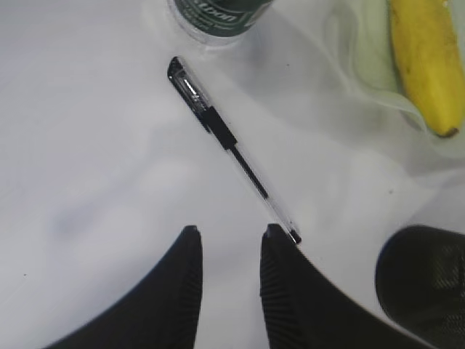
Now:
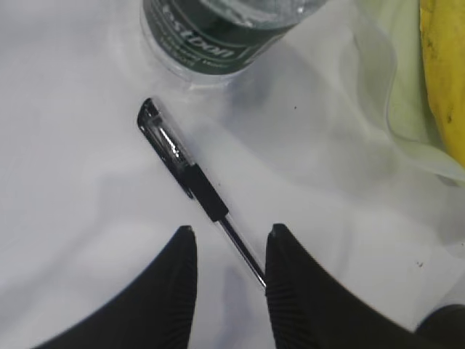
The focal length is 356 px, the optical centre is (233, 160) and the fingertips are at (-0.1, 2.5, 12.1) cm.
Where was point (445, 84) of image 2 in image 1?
[406, 43]
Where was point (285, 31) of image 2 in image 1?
out of view
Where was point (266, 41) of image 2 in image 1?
[258, 7]
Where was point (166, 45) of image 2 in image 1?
[188, 15]
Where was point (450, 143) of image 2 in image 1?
[409, 90]
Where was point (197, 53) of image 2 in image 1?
[210, 19]
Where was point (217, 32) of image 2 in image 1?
[224, 3]
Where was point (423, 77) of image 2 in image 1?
[391, 38]
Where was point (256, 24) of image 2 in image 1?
out of view
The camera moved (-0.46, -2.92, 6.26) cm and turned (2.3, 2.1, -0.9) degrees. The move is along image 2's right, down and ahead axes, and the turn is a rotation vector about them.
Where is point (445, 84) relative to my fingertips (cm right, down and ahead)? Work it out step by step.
In image 1: (406, 43)
Lens distortion: small
With the camera's turn undone = (406, 43) rotated by (-2.3, -2.1, 0.9) degrees = (390, 63)
Parallax in x = 390 - 445 = -55 px
Pixels from centre = 390 - 233 = 157 px
Depth = (focal length * move right - pixels from centre * move ahead) / parallax = (356 * (-0.46) - 157 * 6.26) / (-55) = (-163.76 - 982.82) / (-55) = -1146.58 / (-55) = 20.8 cm
Right of the camera: about 12.2 cm
Down from the camera: about -4.4 cm
From the fingertips = (right, down, depth) - fingertips = (12.2, -4.4, 20.8) - (-0.1, 2.5, 12.1) = (12.3, -6.9, 8.7) cm
Between the fingers? no
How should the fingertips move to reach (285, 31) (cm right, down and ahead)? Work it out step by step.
In image 1: out of view, so can't triangulate
Depth by eye: about 12.2 cm
Right of the camera = (x - centre x) * depth / focal length = (285 - 233) * 12.2 / 356 = 1.8 cm
Down from the camera = (y - centre y) * depth / focal length = (31 - 160) * 12.2 / 356 = -4.4 cm
From the fingertips = (right, down, depth) - fingertips = (1.8, -4.4, 12.2) - (-0.1, 2.5, 12.1) = (1.9, -6.9, 0.1) cm
Between the fingers? no
